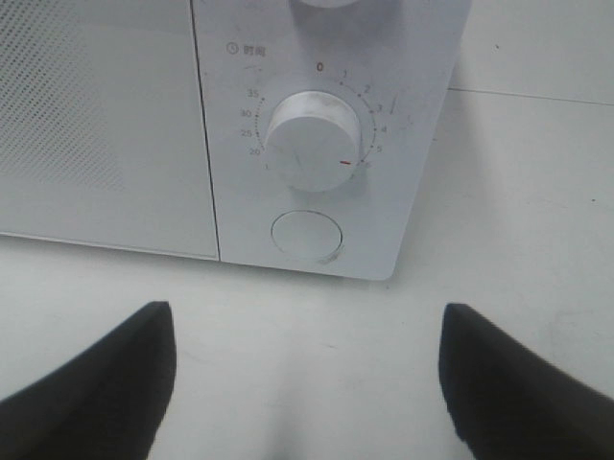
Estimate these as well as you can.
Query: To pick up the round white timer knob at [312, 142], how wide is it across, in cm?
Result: I'd say 3.5 centimetres.
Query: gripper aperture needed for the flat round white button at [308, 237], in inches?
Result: Approximately 1.4 inches.
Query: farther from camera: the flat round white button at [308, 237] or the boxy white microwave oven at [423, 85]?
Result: I'd go with the flat round white button.
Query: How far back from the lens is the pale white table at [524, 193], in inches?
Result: About 13.8 inches from the camera.
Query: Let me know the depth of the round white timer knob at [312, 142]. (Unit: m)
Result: Around 0.180 metres.
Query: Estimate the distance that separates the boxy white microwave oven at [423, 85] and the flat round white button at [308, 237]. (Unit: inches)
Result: Just about 3.8 inches.
